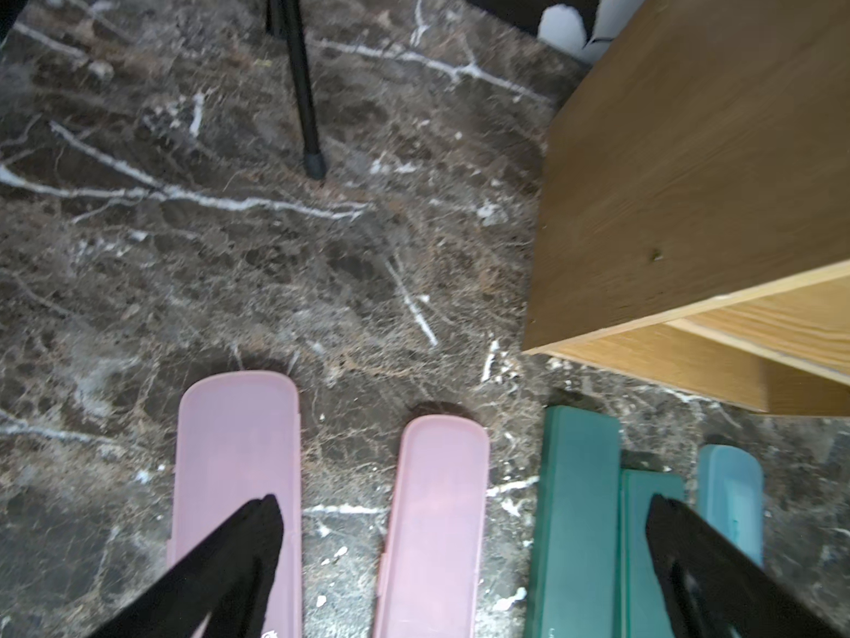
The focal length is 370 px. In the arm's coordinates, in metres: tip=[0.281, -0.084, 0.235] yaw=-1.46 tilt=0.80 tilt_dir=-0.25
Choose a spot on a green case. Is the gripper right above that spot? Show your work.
Green case: at (576, 521)
Going straight down, the gripper lands at: (376, 450)
Error right in the picture ≈ 0.166 m
Error up in the picture ≈ -0.058 m
Picture right, in the arm's axes = (cos(yaw), sin(yaw)) = (cos(-1.46), sin(-1.46)) = (0.111, -0.994)
Picture up, in the arm's axes = (-sin(yaw), cos(yaw)) = (0.994, 0.111)
Move = error right · picture right + error up · picture up = 0.166 · (0.111, -0.994) + (-0.058) · (0.994, 0.111) = (-0.039, -0.171) m
New position = tip + move = (0.281, -0.084) + (-0.039, -0.171) = (0.242, -0.255) m
Distance to move = √((-0.039)² + (-0.171)²) = 0.175 m
Lined up (within 0.02 m)? 0.175 ≥ 0.02, so no
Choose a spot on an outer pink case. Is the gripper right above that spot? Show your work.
Outer pink case: at (430, 560)
Going straight down, the gripper lands at: (376, 450)
Error right in the picture ≈ 0.042 m
Error up in the picture ≈ -0.074 m
Picture right, in the arm's axes = (cos(yaw), sin(yaw)) = (cos(-1.46), sin(-1.46)) = (0.111, -0.994)
Picture up, in the arm's axes = (-sin(yaw), cos(yaw)) = (0.994, 0.111)
Move = error right · picture right + error up · picture up = 0.042 · (0.111, -0.994) + (-0.074) · (0.994, 0.111) = (-0.069, -0.050) m
New position = tip + move = (0.281, -0.084) + (-0.069, -0.050) = (0.212, -0.134) m
Distance to move = √((-0.069)² + (-0.050)²) = 0.085 m
Lined up (within 0.02 m)? 0.085 ≥ 0.02, so no
